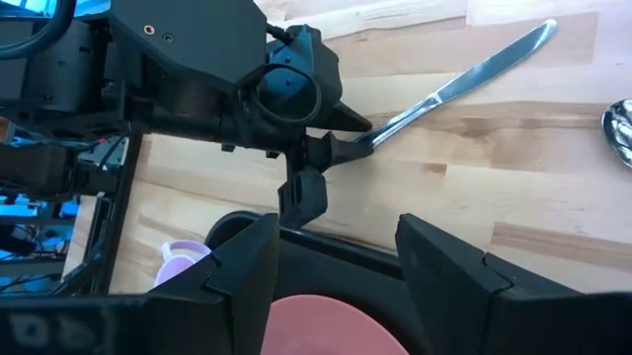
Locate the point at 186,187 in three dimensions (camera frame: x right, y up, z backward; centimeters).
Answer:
(-19.5, -1.7, -49.1)

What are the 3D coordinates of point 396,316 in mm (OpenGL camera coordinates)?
(75, -127, -292)

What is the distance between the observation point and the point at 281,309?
0.349 metres

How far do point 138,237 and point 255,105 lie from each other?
1.448 feet

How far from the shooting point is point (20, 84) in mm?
181

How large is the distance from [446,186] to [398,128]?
74mm

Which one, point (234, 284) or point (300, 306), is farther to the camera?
point (300, 306)

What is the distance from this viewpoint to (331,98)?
24.3 centimetres

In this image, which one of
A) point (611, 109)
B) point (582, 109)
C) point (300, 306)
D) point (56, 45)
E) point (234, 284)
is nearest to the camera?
point (234, 284)

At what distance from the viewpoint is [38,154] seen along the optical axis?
0.444 meters

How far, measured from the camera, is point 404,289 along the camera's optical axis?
29.2 centimetres

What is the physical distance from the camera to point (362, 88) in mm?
351

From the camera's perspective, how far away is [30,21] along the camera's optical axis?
183 mm

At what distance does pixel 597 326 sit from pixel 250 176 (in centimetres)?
39.9

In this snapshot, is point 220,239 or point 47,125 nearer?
point 47,125

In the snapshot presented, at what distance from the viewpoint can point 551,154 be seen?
0.251 metres

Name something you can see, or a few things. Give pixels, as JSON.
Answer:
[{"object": "spoon bowl", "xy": [619, 128]}]

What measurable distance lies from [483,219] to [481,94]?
11.1cm
